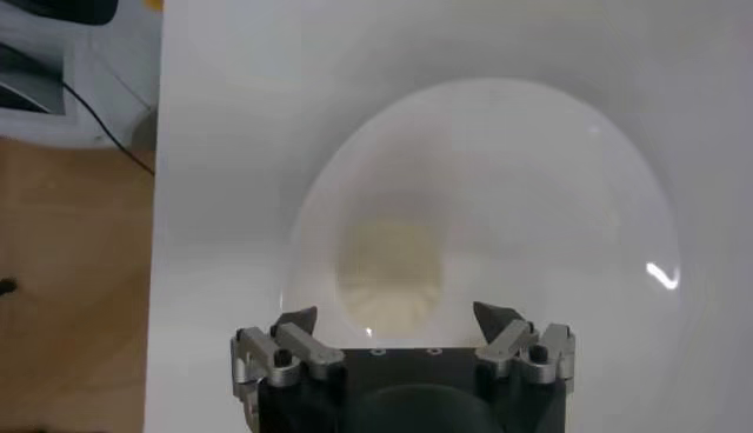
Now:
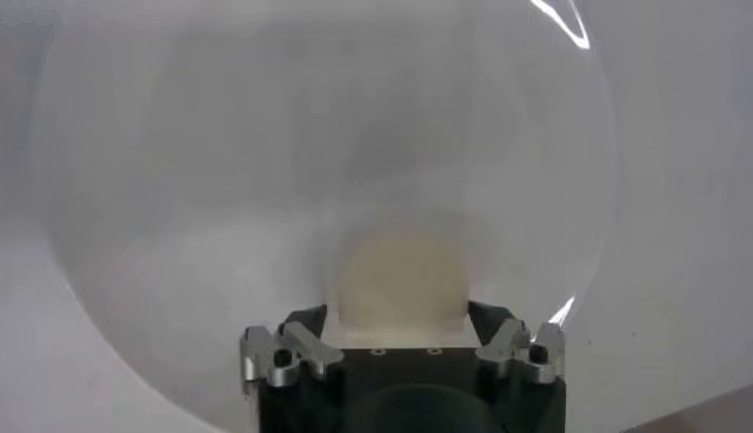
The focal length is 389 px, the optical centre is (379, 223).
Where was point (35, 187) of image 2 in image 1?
[270, 264]
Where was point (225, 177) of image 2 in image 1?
[390, 281]
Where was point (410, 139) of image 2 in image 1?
[519, 275]
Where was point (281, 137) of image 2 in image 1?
[433, 259]
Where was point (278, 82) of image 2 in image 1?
[439, 222]
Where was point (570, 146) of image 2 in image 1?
[638, 302]
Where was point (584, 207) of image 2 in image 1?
[640, 350]
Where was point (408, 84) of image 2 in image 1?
[527, 236]
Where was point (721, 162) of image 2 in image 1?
out of view
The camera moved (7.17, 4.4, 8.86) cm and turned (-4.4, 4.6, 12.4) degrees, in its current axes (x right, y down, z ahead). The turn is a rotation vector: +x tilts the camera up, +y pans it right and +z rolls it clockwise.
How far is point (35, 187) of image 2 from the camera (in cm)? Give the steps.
Match in image 1: (270, 264)
Lens distortion: small
With the camera's turn undone = (270, 264) rotated by (4.4, -4.6, -12.4) degrees = (245, 261)
Parallax in x = 245 − 35 = 210 px
Pixels from centre = 245 − 379 = -134 px
Depth = (focal length × move right − pixels from centre × move ahead) ÷ parallax = (389 × 7.17 − (-134) × 8.86) ÷ 210 = (2789.13 − (-1187.24)) ÷ 210 = 3976.37 ÷ 210 = 18.9 cm
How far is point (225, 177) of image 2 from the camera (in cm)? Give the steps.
Match in image 1: (390, 281)
Lens distortion: small
With the camera's turn undone = (390, 281) rotated by (4.4, -4.6, -12.4) degrees = (368, 251)
Parallax in x = 368 − 225 = 143 px
Pixels from centre = 368 − 379 = -11 px
Depth = (focal length × move right − pixels from centre × move ahead) ÷ parallax = (389 × 7.17 − (-11) × 8.86) ÷ 143 = (2789.13 − (-97.46)) ÷ 143 = 2886.59 ÷ 143 = 20.2 cm
